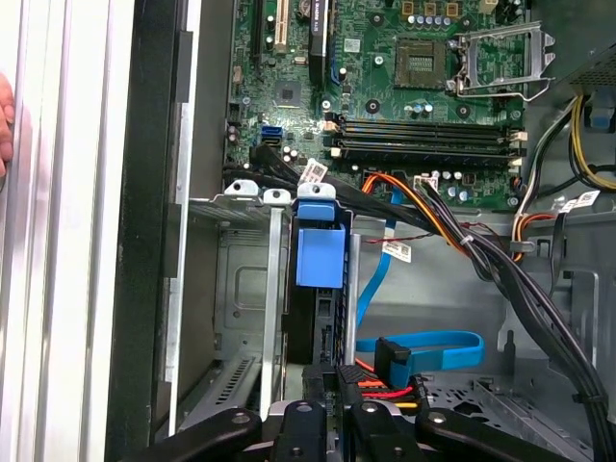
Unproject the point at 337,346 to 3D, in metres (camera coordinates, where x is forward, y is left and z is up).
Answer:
(0.183, -0.015, -0.052)

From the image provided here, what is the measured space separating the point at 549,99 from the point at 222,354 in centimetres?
34.7

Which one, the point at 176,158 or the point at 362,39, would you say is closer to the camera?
the point at 176,158

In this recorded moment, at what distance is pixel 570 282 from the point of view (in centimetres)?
25.6

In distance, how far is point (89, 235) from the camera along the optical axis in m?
0.338

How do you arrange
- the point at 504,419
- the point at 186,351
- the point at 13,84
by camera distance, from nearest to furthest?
the point at 186,351 → the point at 504,419 → the point at 13,84

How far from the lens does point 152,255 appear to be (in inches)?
6.25

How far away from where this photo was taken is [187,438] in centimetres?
9.4

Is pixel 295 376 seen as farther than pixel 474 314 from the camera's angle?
No

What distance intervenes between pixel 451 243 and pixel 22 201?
367mm

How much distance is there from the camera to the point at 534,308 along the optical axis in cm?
21.5

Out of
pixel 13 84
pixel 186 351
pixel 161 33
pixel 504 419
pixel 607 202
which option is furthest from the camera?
pixel 13 84

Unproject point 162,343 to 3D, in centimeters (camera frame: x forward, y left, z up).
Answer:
(16.3, 6.2, -4.6)

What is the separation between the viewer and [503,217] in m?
0.320

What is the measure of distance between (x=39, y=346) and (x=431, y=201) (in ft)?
1.164

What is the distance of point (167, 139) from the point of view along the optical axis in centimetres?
16.1

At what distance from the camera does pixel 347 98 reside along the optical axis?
0.319 meters

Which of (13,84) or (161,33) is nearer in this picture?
(161,33)

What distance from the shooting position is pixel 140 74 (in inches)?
6.34

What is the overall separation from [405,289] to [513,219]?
0.107 metres

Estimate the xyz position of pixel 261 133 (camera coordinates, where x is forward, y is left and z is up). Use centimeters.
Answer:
(31.5, 3.7, 8.5)

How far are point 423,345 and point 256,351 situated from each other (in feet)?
0.537

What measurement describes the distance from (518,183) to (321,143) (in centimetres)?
16.4
